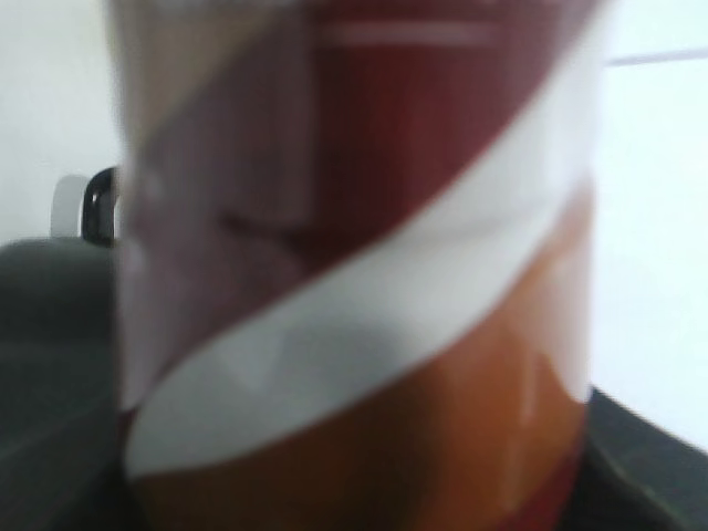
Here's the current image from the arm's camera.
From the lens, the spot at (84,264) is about 17 centimetres away.
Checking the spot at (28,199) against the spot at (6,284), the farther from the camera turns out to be the spot at (28,199).
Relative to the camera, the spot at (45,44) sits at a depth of 23 centimetres.
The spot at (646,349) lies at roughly 34 centimetres from the camera.
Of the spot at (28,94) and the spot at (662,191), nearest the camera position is the spot at (28,94).
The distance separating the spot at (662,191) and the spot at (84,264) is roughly 32 centimetres.
